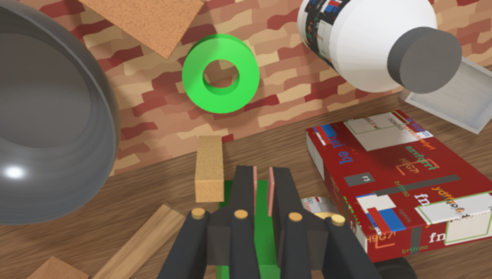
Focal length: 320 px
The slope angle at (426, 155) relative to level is 90°.
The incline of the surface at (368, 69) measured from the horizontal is 59°.
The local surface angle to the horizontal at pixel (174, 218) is 0°.
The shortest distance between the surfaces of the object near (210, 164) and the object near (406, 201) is 85mm.
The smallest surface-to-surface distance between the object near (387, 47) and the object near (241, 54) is 44mm.
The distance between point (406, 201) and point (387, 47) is 109mm.
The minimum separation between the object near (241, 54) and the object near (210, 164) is 32mm.
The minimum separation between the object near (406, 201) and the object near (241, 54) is 71mm.
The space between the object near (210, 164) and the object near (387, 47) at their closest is 117mm.
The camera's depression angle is 61°.
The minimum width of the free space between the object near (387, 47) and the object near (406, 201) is 71mm.
